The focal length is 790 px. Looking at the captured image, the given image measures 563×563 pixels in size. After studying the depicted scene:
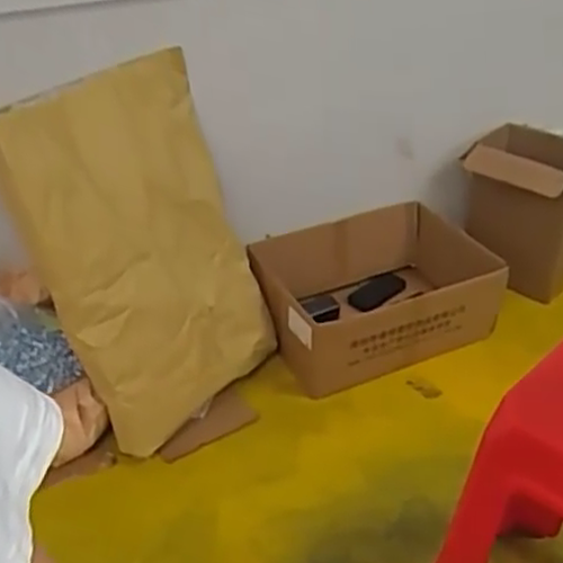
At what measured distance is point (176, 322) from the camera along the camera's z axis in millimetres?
1554

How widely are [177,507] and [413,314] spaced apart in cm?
65.0

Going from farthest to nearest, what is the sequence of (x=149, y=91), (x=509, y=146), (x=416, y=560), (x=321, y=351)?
(x=509, y=146), (x=321, y=351), (x=149, y=91), (x=416, y=560)

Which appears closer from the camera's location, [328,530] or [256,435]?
[328,530]

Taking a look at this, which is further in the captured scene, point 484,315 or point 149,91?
point 484,315

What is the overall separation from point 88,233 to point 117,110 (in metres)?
0.243

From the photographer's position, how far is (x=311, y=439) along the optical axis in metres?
1.635

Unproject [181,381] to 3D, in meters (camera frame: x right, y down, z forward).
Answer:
(-0.197, 0.198, 1.555)

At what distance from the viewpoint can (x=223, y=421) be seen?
1.697 m

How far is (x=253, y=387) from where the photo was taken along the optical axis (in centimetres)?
178.9

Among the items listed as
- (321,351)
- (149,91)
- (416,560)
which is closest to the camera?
(416,560)

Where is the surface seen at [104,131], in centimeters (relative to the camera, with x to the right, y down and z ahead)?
(-33.4, -28.3, 149.4)

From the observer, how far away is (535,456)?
90.9 centimetres

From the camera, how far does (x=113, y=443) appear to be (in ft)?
5.288

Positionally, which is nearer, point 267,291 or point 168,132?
point 168,132

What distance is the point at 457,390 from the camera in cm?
187.5

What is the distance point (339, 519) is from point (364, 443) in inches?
8.55

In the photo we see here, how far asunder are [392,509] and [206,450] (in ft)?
1.302

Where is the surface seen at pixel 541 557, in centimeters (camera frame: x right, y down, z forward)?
(47.4, 50.5, 141.4)

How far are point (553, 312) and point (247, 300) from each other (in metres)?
0.817

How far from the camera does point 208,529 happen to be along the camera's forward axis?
4.773ft

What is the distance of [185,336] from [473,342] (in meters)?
0.717

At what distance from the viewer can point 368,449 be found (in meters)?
1.627
